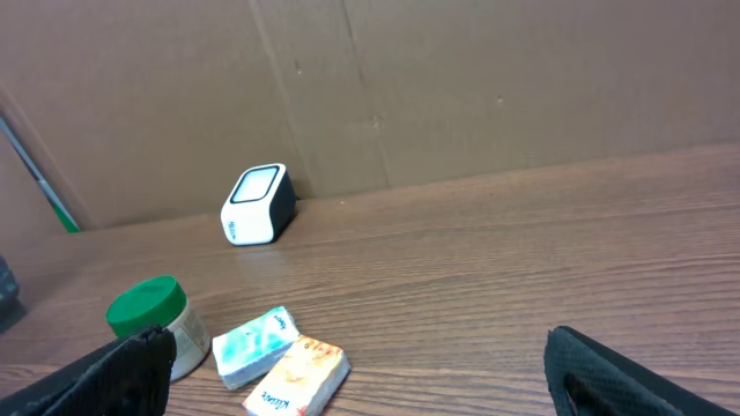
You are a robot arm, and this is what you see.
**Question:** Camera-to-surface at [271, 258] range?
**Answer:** Roughly 542mm

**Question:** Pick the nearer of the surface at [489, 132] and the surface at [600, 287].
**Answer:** The surface at [600, 287]

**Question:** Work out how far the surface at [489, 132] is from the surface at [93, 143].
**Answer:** Roughly 797mm

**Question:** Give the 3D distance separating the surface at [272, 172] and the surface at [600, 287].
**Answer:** Roughly 485mm

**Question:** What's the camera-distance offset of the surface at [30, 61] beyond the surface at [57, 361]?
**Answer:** Roughly 277mm

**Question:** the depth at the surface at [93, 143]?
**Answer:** Roughly 787mm

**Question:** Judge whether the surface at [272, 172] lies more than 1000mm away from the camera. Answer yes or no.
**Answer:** No

